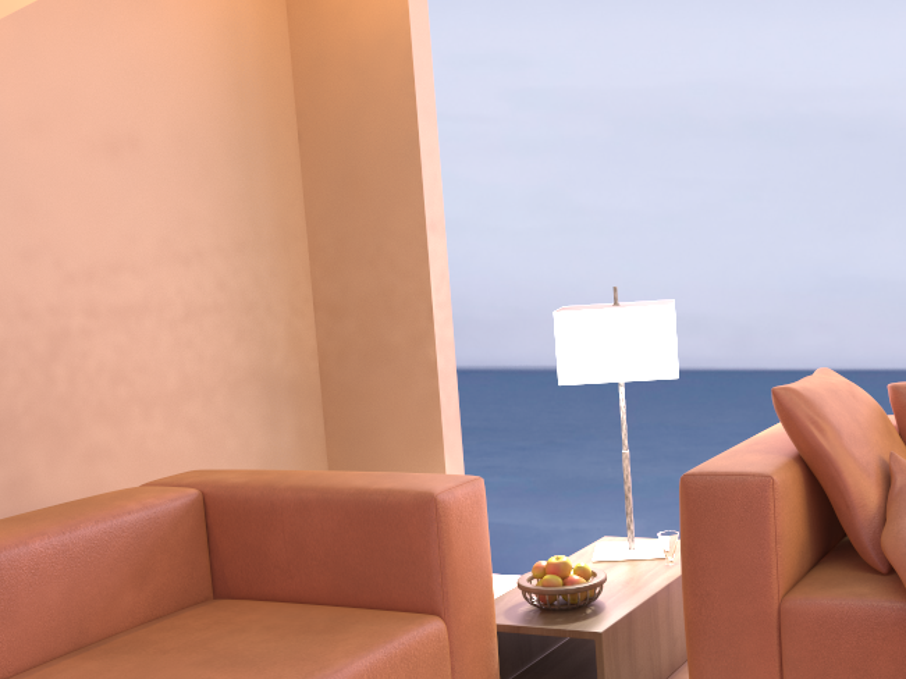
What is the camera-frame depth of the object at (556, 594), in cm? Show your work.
Opposite edges: (517, 587), (605, 583)
Real span across the view ≈ 23.0 cm
Span in pixels = √((605 − 517)² + (587 − 583)²) = 88 px
Focal length ≈ 1230 px
Distance = focal length × real span / span in pixels = 1230 × 23.0 / 88 = 321.5 cm
